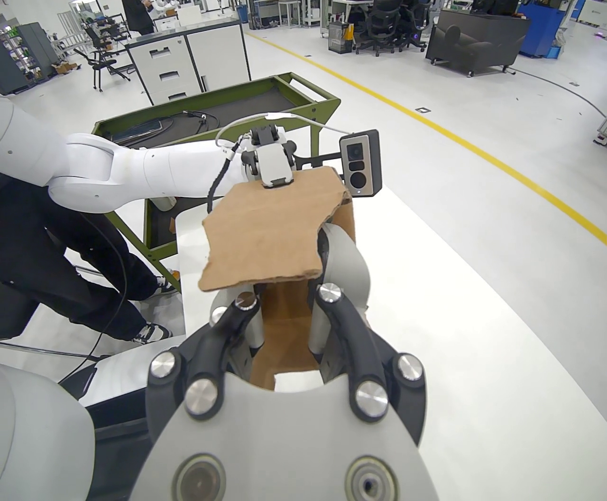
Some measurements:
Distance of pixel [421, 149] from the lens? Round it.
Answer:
The camera is 187 centimetres from pixel [421, 149].
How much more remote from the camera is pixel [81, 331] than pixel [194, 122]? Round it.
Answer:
31 centimetres behind.
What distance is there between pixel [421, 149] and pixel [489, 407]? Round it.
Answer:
It comes to 201 centimetres.
